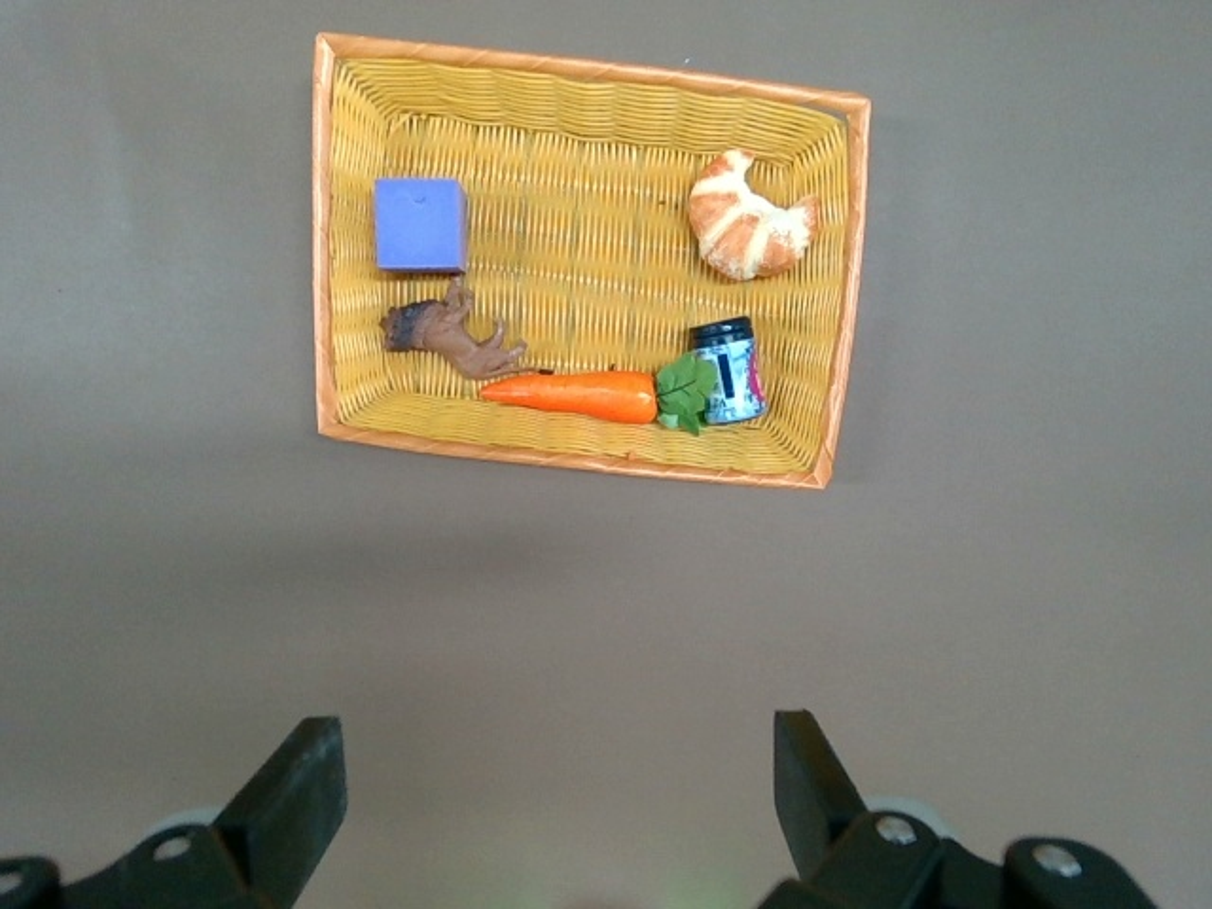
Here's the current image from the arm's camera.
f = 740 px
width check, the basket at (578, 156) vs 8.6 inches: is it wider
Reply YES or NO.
YES
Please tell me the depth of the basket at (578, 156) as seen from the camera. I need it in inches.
Looking through the camera, the basket at (578, 156) is about 22.7 inches away.
